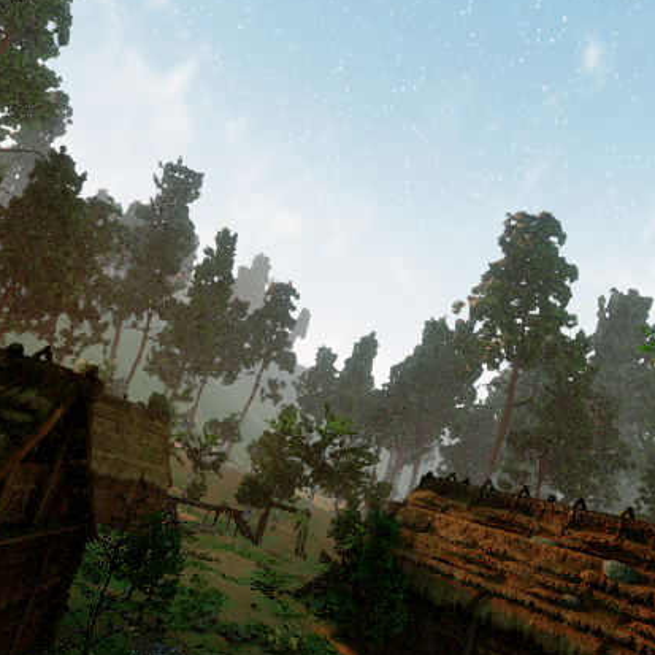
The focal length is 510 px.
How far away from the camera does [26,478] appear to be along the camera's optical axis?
1182 cm

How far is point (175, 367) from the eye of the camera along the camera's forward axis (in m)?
72.7

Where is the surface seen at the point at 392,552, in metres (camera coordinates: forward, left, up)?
(21.36, -2.70, -9.65)

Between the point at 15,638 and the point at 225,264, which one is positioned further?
the point at 225,264

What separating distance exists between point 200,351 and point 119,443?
4365 centimetres

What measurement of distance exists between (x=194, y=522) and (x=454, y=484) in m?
22.8

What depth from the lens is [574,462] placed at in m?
68.2

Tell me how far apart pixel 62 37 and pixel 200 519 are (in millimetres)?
65620

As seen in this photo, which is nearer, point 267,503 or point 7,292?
point 267,503

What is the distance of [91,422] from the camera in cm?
1326

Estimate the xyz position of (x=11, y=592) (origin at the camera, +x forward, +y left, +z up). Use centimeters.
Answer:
(1158, 782, -656)

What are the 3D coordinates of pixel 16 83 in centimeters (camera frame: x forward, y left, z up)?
(5577, 3484, 2710)

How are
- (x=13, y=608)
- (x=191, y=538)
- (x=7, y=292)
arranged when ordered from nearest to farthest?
(x=13, y=608) → (x=191, y=538) → (x=7, y=292)

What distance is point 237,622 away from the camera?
20.8 metres

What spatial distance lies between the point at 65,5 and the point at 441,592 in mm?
88026

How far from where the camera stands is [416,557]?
2058 centimetres

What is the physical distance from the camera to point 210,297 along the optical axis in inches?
3079

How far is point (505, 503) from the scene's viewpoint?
2238 cm

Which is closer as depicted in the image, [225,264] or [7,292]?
[7,292]

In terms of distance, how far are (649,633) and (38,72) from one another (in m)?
72.5

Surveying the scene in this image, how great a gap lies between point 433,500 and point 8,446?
1903 cm

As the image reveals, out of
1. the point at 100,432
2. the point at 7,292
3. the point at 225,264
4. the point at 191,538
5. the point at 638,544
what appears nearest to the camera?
the point at 638,544

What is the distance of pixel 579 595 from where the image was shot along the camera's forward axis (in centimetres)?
1691
